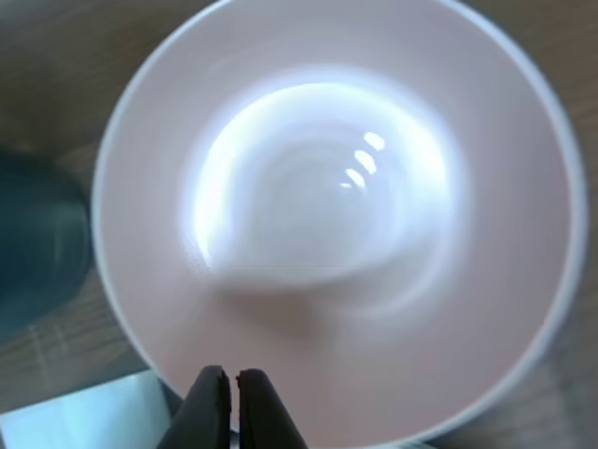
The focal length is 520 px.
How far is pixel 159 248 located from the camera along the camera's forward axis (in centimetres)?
15.6

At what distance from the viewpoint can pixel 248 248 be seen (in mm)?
178

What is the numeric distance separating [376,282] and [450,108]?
0.190 feet

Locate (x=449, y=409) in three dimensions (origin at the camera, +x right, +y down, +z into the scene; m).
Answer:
(0.035, 0.044, 0.131)

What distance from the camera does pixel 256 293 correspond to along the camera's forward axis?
0.574ft

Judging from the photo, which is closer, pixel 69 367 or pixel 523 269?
pixel 523 269

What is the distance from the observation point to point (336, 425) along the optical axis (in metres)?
0.138

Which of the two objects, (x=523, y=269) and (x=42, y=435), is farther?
(x=42, y=435)

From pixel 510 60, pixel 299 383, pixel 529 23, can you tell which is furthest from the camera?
pixel 529 23

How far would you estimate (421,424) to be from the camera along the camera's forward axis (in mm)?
132

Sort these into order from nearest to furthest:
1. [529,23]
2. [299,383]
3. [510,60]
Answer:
[510,60]
[299,383]
[529,23]

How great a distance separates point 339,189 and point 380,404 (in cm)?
6.9

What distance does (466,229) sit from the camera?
6.29 inches

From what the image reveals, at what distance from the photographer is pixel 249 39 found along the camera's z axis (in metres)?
0.144

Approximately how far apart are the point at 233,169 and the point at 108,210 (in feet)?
0.168

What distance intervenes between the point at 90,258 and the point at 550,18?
0.647 ft

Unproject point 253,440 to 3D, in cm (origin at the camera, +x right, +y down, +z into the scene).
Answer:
(-0.6, 2.7, 6.7)

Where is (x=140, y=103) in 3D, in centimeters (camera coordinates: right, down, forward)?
(-4.3, -3.2, 13.6)

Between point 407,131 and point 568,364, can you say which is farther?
point 568,364

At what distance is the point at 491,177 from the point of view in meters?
0.152

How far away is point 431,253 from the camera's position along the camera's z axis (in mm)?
167

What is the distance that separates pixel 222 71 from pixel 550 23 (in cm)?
12.6

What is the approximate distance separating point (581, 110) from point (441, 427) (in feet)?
0.430
